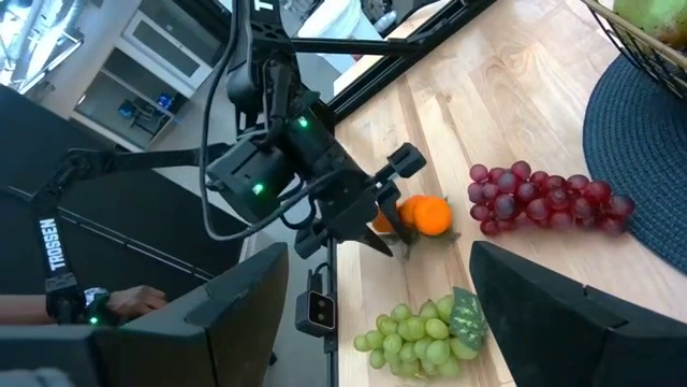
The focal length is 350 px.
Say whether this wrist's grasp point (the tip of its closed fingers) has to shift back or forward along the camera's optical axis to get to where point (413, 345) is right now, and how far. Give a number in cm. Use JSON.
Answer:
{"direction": "forward", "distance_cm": 20.7}

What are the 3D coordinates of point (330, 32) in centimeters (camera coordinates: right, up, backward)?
(-9.3, 103.4, -219.8)

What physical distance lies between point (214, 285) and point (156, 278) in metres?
2.277

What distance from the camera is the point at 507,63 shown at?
478mm

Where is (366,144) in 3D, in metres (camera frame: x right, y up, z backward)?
(0.039, 0.091, -0.624)

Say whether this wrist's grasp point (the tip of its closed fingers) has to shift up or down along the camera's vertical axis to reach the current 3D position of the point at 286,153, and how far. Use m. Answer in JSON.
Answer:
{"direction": "up", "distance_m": 0.062}

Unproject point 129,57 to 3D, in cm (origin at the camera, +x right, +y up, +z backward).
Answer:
(-322.5, 206.4, -514.1)

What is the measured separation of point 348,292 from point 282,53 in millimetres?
306

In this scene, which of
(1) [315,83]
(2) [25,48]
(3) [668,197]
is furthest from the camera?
(2) [25,48]

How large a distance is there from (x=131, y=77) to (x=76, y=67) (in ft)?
2.183

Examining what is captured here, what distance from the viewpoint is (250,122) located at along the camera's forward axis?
359 mm

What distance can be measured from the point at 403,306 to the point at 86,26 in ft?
20.495

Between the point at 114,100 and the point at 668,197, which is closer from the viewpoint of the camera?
the point at 668,197

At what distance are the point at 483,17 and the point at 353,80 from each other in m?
0.280

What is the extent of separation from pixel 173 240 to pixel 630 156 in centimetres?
234.1

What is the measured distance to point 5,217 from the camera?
1.645 meters

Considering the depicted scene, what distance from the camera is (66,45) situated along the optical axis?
4.735 metres

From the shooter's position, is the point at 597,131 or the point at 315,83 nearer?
the point at 597,131

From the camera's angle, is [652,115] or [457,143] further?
[457,143]

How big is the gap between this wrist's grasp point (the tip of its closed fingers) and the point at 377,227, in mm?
353

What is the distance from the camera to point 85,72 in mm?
4932

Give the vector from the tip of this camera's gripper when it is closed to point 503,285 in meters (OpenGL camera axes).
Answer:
(0.029, -0.004, 0.023)

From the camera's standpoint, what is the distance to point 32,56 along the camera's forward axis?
4.602 metres

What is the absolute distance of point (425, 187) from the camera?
0.466 m

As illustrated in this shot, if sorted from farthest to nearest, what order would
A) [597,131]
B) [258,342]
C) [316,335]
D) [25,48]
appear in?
[25,48]
[316,335]
[597,131]
[258,342]

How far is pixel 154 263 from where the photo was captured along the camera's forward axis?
2.052m

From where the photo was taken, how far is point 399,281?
0.416 m
